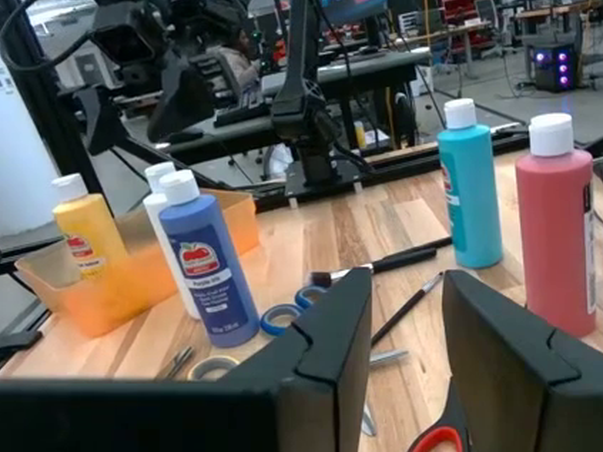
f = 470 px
### Moving the white cap seen at (550, 126) away from the photo's centre by pushing: which side is the pusher on, left or right?
Left

### Would lifting the white cap seen at (550, 126) straight up in the picture leave it on the left side of the image?
No

